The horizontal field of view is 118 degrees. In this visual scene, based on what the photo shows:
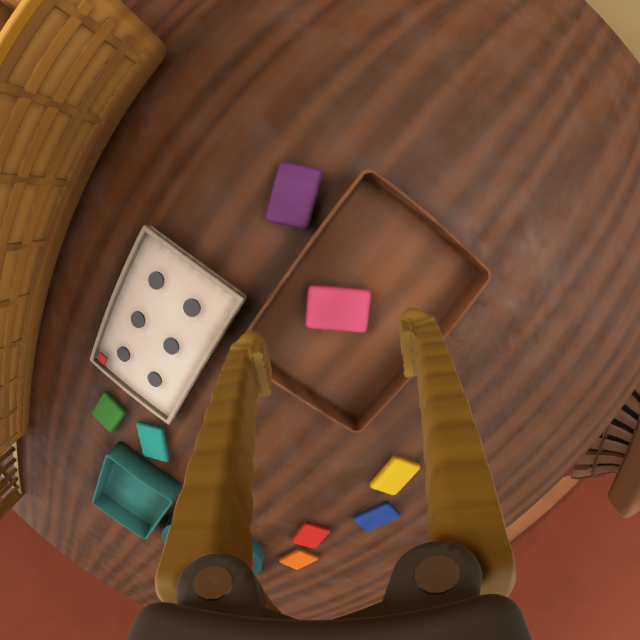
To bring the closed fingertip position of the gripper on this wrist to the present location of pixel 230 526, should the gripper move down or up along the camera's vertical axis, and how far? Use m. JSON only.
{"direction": "down", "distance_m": 0.037}

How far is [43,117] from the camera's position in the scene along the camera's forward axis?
0.517ft

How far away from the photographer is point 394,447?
36.1cm

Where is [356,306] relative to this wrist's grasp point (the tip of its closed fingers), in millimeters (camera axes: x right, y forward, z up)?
(25, 65, 33)

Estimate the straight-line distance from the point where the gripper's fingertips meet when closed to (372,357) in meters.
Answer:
0.104

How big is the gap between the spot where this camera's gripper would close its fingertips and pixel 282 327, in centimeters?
10.0

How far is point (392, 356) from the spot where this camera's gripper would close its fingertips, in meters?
0.114

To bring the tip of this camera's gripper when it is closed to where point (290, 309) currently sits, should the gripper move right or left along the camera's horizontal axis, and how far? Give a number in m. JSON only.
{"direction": "left", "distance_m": 0.040}

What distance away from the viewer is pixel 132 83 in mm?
230

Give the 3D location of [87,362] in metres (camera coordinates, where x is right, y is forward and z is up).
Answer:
(-0.328, 0.349, -0.060)

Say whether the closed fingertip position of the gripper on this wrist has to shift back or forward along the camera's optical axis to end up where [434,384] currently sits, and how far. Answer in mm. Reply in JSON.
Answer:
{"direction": "back", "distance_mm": 110}

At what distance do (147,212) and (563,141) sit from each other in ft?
1.645

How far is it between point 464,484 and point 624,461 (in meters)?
1.019

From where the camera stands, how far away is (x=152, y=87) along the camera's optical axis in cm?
25.3

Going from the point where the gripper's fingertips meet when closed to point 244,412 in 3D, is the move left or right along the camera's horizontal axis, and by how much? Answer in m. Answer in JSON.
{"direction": "left", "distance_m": 0.045}

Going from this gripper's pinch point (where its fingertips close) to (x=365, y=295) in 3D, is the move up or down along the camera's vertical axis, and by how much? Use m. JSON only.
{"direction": "up", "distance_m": 0.044}

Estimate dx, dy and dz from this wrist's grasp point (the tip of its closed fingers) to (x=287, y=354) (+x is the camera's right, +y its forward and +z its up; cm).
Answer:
(-4.5, 9.4, -1.7)

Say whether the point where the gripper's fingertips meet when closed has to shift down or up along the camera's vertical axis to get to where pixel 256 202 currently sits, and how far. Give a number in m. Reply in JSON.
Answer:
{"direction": "up", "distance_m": 0.138}

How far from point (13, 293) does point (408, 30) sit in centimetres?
55.7

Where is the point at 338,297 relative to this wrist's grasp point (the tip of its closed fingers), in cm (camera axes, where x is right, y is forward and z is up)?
(0.7, 6.4, 4.2)
